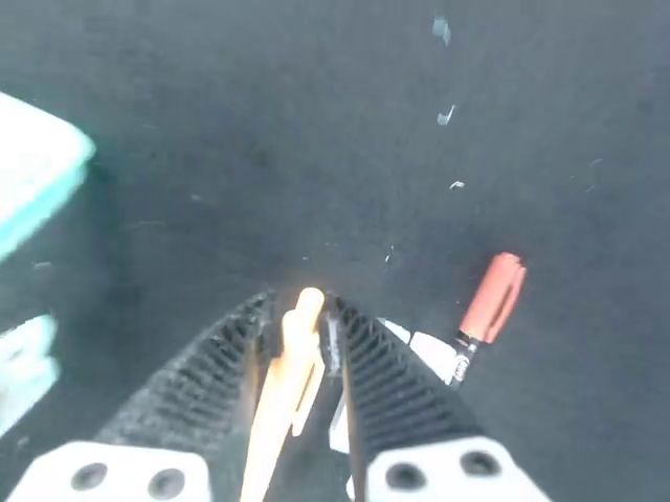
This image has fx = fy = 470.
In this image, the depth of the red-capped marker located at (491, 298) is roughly 22 cm.
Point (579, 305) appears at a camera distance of 23 cm.
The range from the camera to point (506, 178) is 22 cm.
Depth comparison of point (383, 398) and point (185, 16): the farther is point (185, 16).
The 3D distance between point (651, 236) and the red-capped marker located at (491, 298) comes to 8 cm.
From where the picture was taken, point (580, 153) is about 22 cm away.
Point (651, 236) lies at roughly 23 cm from the camera.
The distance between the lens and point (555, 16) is 21 cm.
